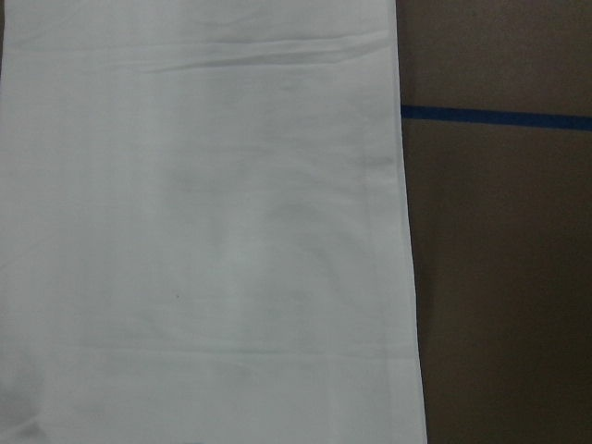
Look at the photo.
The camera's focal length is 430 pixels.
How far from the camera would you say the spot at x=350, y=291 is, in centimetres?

Depth: 31.5 centimetres.

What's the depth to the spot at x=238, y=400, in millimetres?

It's about 324 millimetres away.

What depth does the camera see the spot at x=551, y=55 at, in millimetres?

The depth is 310 millimetres.

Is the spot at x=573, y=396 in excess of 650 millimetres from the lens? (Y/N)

N

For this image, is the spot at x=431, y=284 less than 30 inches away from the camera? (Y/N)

Y

